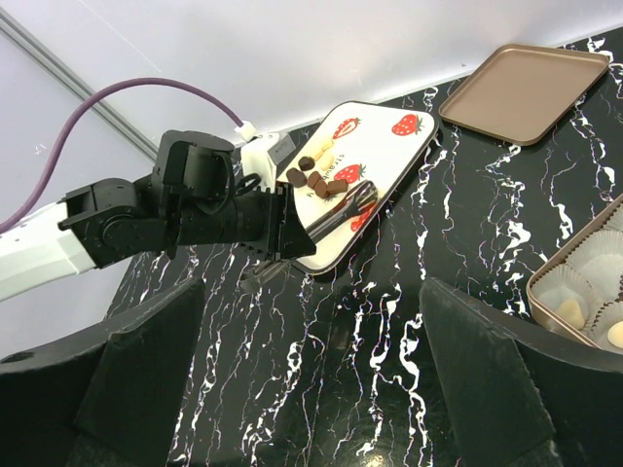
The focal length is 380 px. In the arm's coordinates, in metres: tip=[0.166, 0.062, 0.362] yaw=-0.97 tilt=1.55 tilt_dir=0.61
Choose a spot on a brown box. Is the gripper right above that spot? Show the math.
Brown box: pixel (584, 293)
Where the gripper would land: (483, 442)
Error right in the image ≈ 0.141 m
Error up in the image ≈ 0.126 m
Image right, in the arm's axes = (cos(yaw), sin(yaw)) = (cos(-0.97), sin(-0.97)) = (0.565, -0.825)
Image up, in the arm's axes = (-sin(yaw), cos(yaw)) = (0.825, 0.565)
Move = error right * image right + error up * image up = 0.141 * (0.565, -0.825) + 0.126 * (0.825, 0.565) = (0.184, -0.045) m
Goal = tip + move = (0.166, 0.062) + (0.184, -0.045) = (0.350, 0.017) m
Length of the move = sqrt(0.184^2 + (-0.045)^2) = 0.189 m
Lined up (within 0.02 m)? 0.189 >= 0.02, so no
